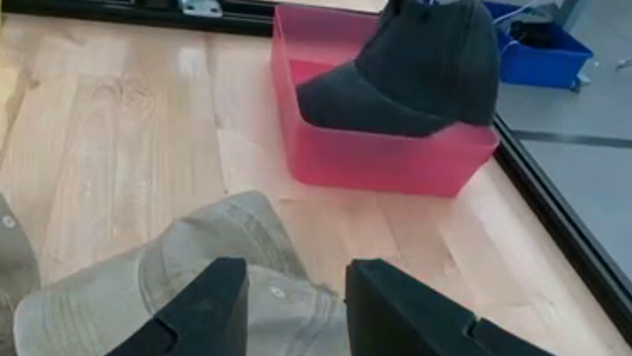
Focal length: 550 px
(1) I want to know how far point (194, 247) is from the camera.
Solution: 14.0 inches
(2) Give me the direct distance from point (194, 247) to point (145, 265).
Solution: 1.4 inches
(3) how far apart point (159, 17) and point (533, 223)
Solution: 19.1 inches
(4) does the camera sit more than 8 inches from point (145, 265)
Solution: yes
